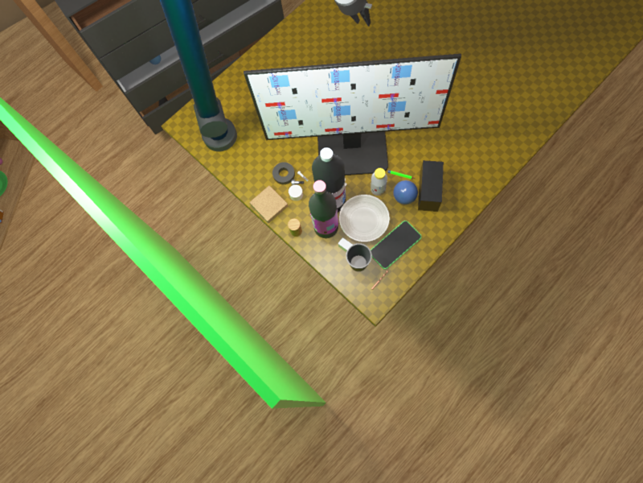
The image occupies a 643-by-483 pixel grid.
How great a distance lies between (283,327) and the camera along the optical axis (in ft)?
7.266

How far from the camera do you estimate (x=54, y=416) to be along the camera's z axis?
7.083ft

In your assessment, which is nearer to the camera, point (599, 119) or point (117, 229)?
point (117, 229)

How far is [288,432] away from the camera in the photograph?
207.7 centimetres

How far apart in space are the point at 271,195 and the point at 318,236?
0.648 ft

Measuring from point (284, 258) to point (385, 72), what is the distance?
1.238 meters

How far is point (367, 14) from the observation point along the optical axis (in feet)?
4.266

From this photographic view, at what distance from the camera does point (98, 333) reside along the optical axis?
2260 mm

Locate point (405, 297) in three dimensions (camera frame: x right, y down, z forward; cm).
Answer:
(37.4, 24.9, 222.0)

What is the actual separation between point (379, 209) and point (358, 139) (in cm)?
22.9

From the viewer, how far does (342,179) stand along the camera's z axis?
136.4cm

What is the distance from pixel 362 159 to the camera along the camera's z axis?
1586 millimetres

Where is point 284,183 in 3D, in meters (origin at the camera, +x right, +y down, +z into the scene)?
(-0.118, -0.184, 1.576)

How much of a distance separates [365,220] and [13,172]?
6.544 ft

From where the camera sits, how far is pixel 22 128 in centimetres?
101.7

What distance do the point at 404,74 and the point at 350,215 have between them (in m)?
0.462

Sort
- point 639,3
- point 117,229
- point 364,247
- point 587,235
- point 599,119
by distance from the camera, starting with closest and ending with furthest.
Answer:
point 117,229 < point 364,247 < point 639,3 < point 587,235 < point 599,119

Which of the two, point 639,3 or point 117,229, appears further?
point 639,3

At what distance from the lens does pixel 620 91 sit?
97.18 inches

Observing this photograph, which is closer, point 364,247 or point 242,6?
point 364,247

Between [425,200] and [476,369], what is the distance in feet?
3.245

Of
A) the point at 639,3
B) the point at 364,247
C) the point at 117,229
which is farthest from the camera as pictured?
the point at 639,3

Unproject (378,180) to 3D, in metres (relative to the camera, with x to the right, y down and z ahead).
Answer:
(0.169, -0.179, 1.469)
